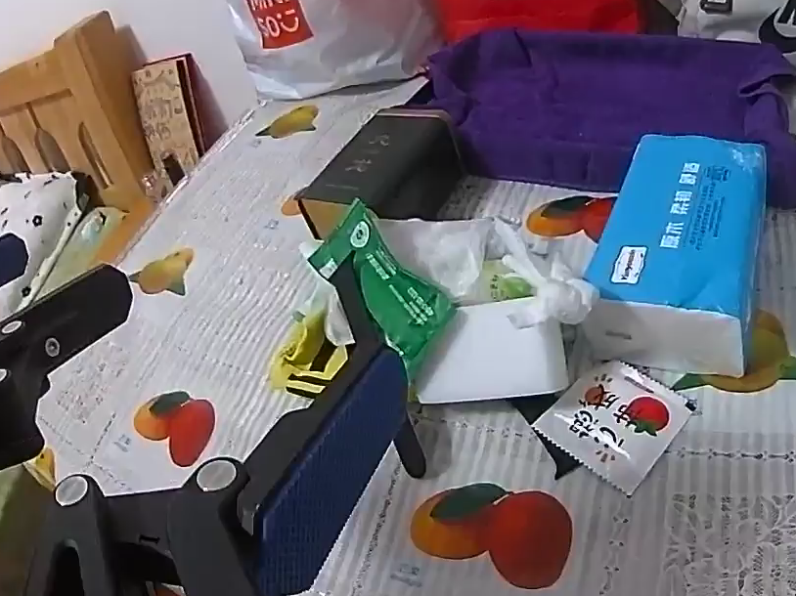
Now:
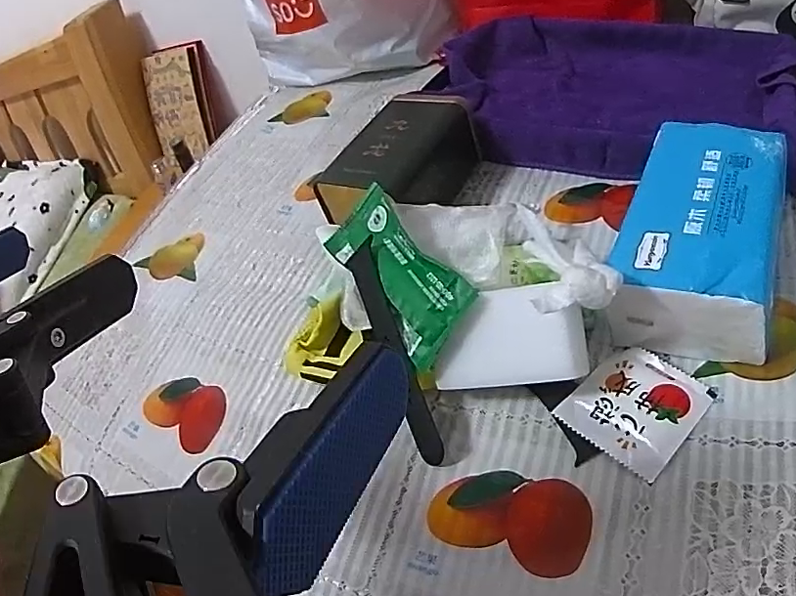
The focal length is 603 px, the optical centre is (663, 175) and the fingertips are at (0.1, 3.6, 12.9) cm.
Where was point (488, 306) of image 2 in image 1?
[467, 321]
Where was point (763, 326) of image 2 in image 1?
[741, 339]
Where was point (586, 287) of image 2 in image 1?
[561, 302]
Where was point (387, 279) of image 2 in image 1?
[369, 295]
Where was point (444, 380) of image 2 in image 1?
[425, 394]
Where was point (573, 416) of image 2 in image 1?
[553, 429]
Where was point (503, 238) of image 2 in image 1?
[483, 253]
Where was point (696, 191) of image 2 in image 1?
[674, 204]
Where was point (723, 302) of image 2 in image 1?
[699, 315]
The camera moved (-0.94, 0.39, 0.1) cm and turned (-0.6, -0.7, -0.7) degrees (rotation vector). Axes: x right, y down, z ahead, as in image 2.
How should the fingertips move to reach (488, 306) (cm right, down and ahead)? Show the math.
In image 1: (467, 321)
Lens distortion: too large to triangulate
Depth by eye ≈ 29.6 cm
Right of the camera ≈ -9.0 cm
Down from the camera ≈ 6.7 cm
Offset = (right, down, depth) - fingertips = (-9.0, 6.7, 29.6) - (0.1, 3.6, 12.9) = (-9.1, 3.1, 16.7) cm
Between the fingers? no
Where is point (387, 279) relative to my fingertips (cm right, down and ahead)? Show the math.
In image 1: (369, 295)
Lens distortion: too large to triangulate
Depth by eye ≈ 31.2 cm
Right of the camera ≈ -15.6 cm
Down from the camera ≈ 5.9 cm
Offset = (right, down, depth) - fingertips = (-15.6, 5.9, 31.2) - (0.1, 3.6, 12.9) = (-15.7, 2.3, 18.3) cm
Between the fingers? no
